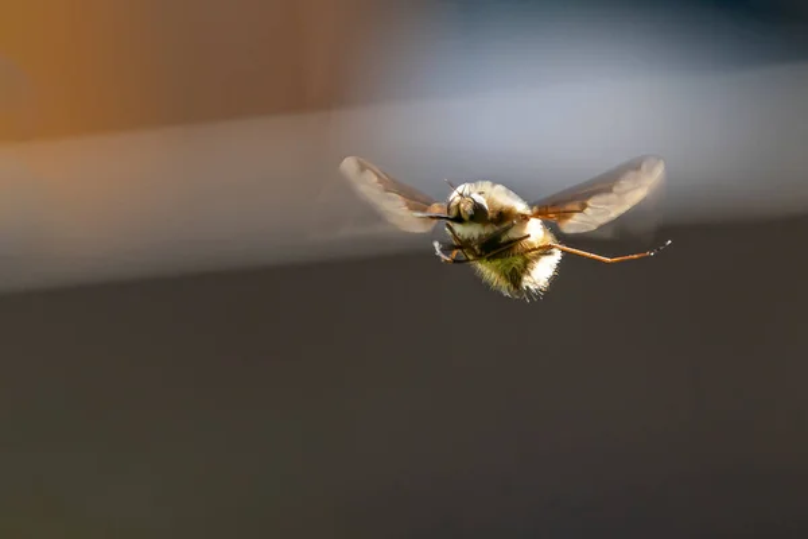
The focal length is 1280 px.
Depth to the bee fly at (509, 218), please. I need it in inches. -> 3.6 in
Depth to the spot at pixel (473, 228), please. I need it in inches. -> 3.5 in
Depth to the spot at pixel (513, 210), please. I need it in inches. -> 3.6 in
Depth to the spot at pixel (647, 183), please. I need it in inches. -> 3.2 in
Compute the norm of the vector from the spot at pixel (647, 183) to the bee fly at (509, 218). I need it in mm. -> 13 mm
